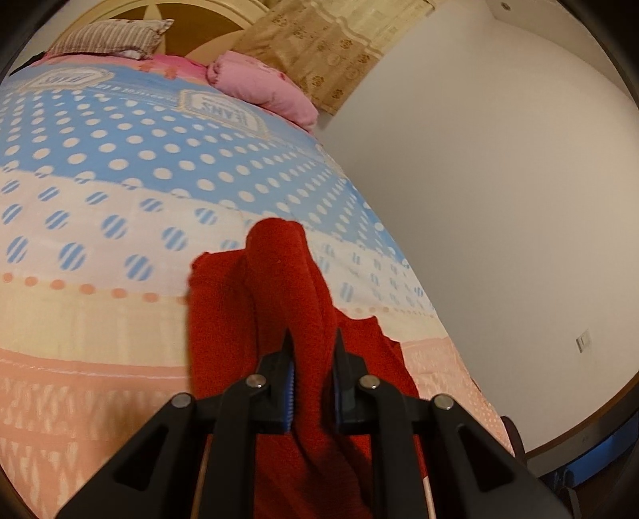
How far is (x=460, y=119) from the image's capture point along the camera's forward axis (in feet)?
3.433

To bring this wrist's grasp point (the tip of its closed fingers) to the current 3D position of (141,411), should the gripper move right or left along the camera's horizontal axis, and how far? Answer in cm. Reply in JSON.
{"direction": "left", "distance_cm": 12.5}

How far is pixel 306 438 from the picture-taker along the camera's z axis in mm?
81

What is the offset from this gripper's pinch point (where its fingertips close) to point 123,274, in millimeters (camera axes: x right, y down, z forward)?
(-173, -34, 45)

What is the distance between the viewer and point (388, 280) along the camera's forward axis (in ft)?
1.643

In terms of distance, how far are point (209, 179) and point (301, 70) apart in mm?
1316

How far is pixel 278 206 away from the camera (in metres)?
0.415

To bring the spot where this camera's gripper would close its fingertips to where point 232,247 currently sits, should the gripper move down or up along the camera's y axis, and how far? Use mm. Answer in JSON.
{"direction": "up", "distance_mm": 66}

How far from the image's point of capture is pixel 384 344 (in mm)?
322

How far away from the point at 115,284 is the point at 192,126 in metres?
0.424

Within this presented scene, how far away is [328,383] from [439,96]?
175.4cm

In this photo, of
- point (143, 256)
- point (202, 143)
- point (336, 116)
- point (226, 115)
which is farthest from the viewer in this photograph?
point (336, 116)

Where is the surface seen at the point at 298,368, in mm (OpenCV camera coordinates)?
(-6, 39, 94)

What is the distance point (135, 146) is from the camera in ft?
0.907

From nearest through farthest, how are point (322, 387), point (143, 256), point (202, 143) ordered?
point (322, 387), point (143, 256), point (202, 143)

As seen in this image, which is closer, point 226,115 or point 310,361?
point 310,361

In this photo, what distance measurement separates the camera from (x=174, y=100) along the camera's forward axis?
0.456 metres

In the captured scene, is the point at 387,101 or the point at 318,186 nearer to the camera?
the point at 318,186

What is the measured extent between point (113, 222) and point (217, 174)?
21.5cm

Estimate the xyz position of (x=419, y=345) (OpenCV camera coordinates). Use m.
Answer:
(0.199, 0.135, 0.414)

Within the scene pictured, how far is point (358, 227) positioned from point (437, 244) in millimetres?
906

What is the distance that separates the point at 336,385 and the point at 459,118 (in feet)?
5.315

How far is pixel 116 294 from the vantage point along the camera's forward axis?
0.532 ft

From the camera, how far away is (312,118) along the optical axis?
1.016m

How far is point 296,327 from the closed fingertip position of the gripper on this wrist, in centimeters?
3.2

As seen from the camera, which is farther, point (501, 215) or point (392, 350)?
point (501, 215)

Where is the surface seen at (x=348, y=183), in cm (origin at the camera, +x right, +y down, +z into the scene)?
(12.3, -31.3, 80.6)
